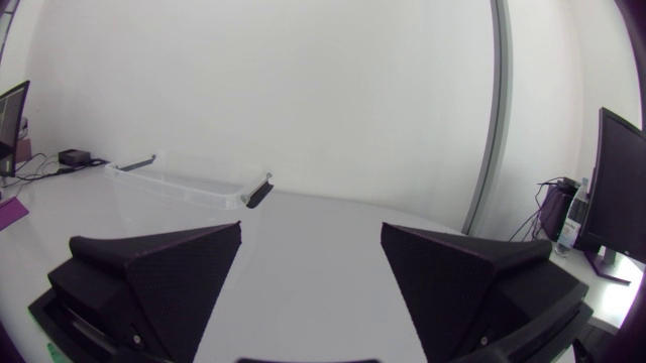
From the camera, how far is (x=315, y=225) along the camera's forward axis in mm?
590

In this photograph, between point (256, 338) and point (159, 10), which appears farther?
point (159, 10)

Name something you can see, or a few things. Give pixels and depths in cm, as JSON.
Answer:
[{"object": "container", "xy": [187, 176], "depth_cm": 44.3}]

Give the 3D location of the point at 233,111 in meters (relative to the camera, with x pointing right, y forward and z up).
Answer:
(-0.273, 0.733, 0.200)

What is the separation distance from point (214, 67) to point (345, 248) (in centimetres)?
70.9

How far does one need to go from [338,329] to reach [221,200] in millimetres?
240

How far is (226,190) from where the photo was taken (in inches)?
17.24

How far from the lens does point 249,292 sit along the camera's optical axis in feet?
1.051

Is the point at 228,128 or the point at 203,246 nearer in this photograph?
the point at 203,246

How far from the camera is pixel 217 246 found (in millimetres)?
77

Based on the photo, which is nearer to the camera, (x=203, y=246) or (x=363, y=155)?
(x=203, y=246)

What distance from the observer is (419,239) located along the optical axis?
0.230 feet

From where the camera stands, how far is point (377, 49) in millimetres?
678

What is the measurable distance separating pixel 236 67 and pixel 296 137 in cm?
32.2

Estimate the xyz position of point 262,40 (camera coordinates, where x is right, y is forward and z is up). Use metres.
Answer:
(-0.171, 0.671, 0.434)

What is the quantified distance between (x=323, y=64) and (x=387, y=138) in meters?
0.331

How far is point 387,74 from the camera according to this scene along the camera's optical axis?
70.1 centimetres

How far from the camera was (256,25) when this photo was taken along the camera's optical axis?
65.5 cm
